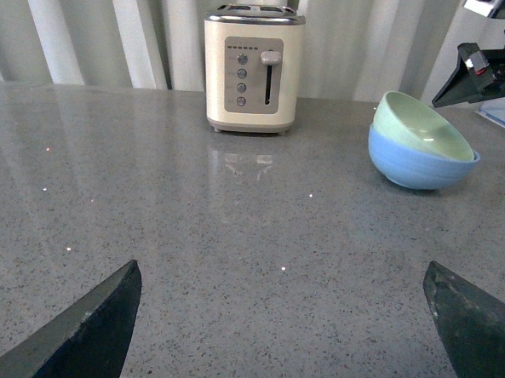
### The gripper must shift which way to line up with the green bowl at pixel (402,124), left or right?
Right.

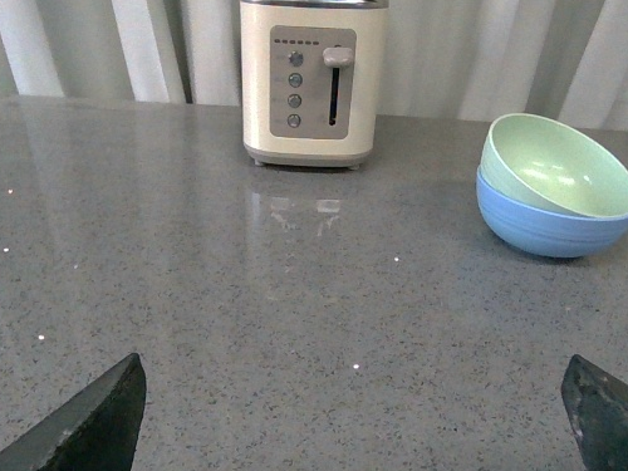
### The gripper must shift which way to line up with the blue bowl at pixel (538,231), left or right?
Right.

